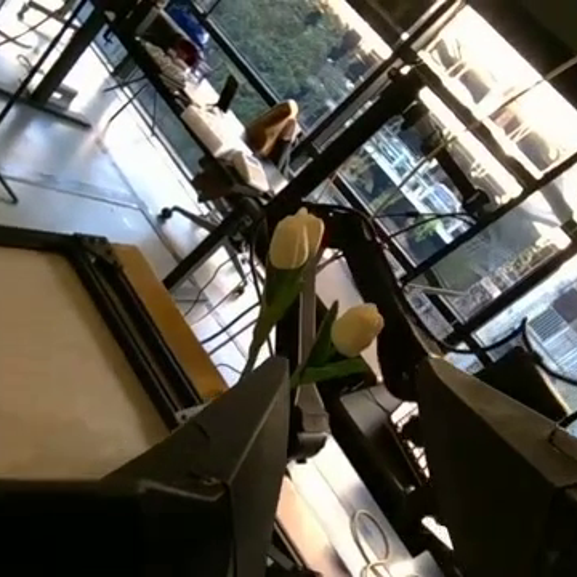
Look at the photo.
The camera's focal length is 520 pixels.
the pale bud seen at (356, 329) left/right from fingers (cm; use signs: + is right): +3.8
the pale bud seen at (356, 329) depth along approach from the gripper tips (cm): 26.8
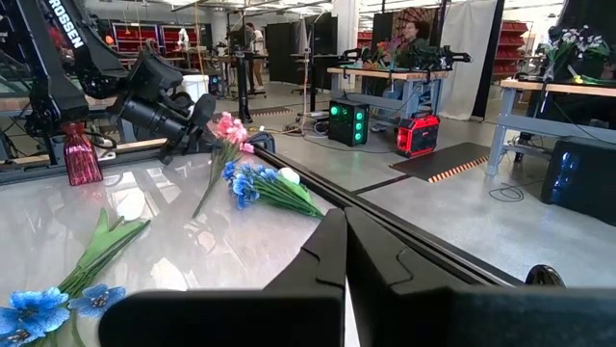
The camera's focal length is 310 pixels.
the white tulip seen at (285, 172) left/right from fingers (cm; positive means right): -5.0
the white tulip seen at (285, 172) depth along approach from the gripper tips (cm): 41.3
